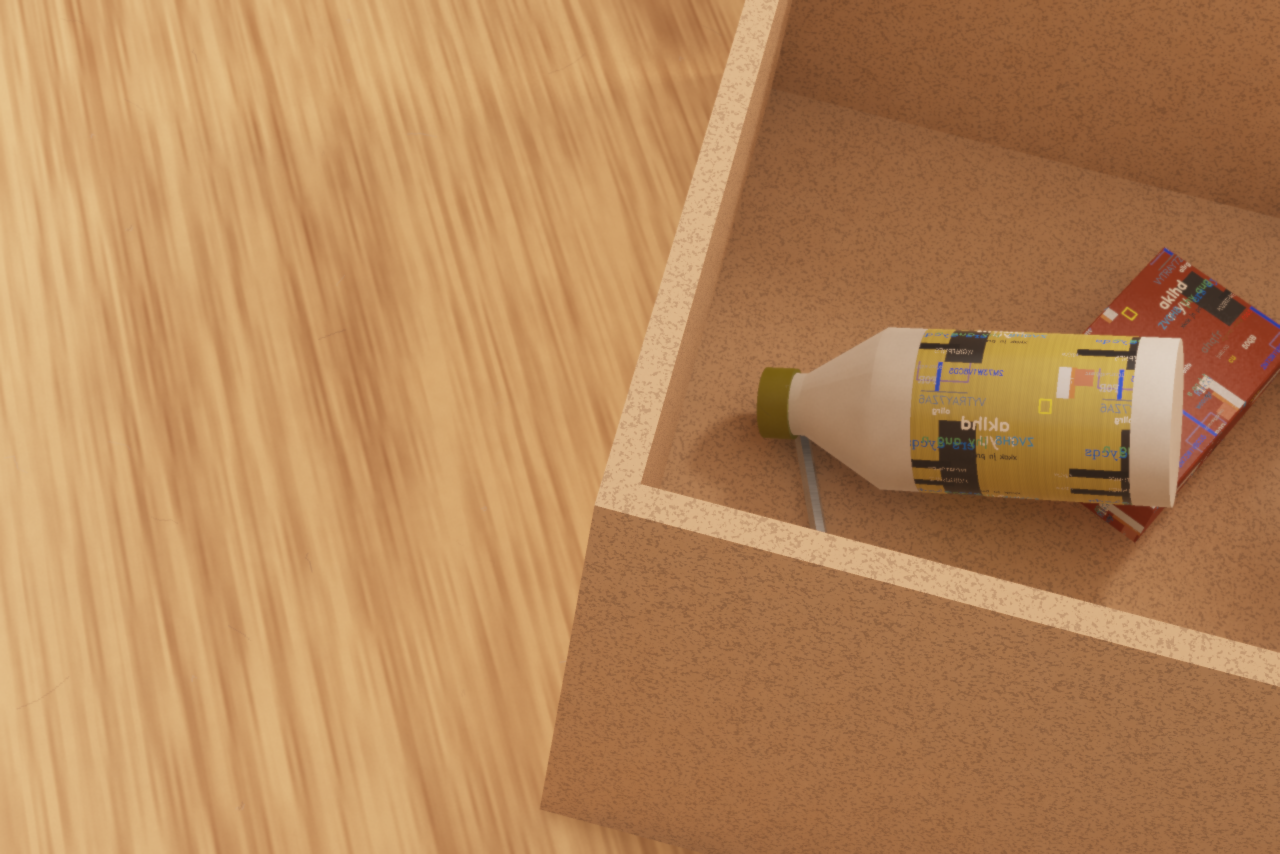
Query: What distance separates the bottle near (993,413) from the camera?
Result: The camera is 0.82 m from the bottle near (993,413).
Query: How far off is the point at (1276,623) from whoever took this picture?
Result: It's 0.87 m away.
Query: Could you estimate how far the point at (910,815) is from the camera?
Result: I'd estimate 0.72 m.
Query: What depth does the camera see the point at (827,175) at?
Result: Depth: 0.98 m.
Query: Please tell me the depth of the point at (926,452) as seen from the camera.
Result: Approximately 0.83 m.
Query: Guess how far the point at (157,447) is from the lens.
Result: Roughly 0.86 m from the viewpoint.
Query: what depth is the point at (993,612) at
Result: Depth: 0.61 m.
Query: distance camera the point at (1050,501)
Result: Roughly 0.89 m from the viewpoint.
